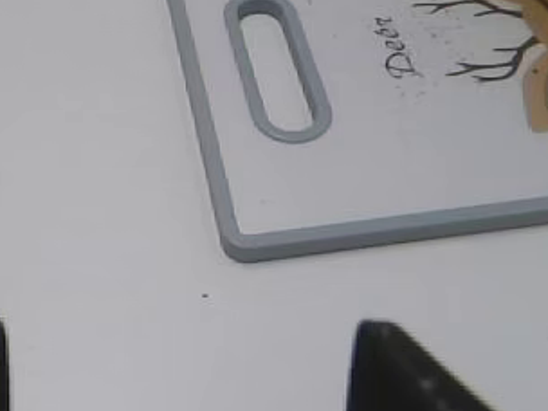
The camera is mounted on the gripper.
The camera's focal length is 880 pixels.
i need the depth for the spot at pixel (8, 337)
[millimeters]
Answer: The camera is 365 millimeters from the spot at pixel (8, 337).
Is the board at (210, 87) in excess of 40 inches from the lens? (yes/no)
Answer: No.
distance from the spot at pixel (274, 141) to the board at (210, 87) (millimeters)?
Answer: ~48 millimeters
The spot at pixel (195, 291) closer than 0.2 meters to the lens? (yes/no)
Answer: No.
